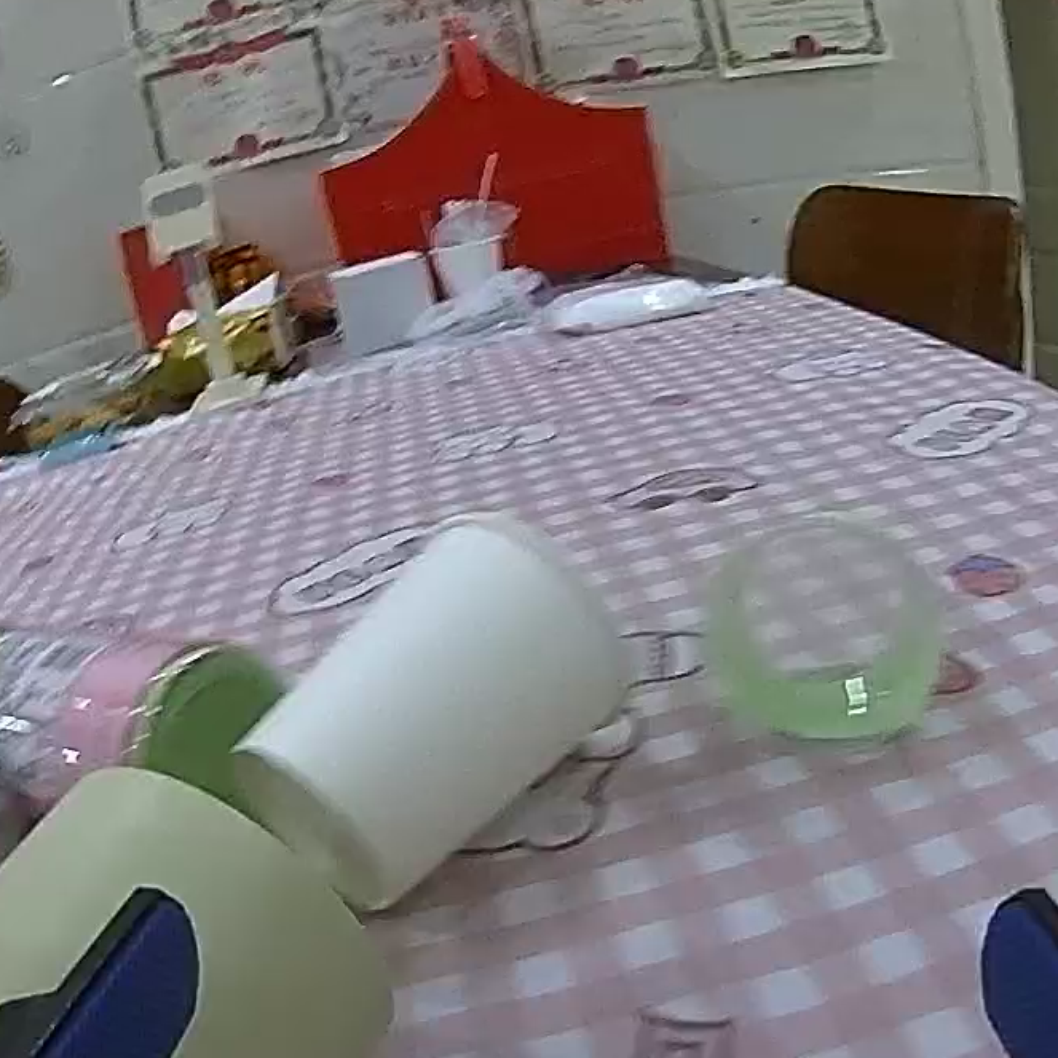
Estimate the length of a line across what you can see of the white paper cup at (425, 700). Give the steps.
Actual span ~ 5.7 cm
Endpoints: (353, 628), (519, 794)
Apparent span = sqrt((519 - 353)**2 + (794 - 628)**2) = 235 px
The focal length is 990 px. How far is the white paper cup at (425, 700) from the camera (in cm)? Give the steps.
Depth = focal length * actual span / apparent span = 990 * 5.7 / 235 = 24.0 cm
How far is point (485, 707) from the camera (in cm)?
22.3
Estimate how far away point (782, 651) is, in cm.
31.0
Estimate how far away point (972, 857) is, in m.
0.215
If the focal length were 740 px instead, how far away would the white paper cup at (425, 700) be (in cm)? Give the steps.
Depth = focal length * actual span / apparent span = 740 * 5.7 / 235 = 17.9 cm
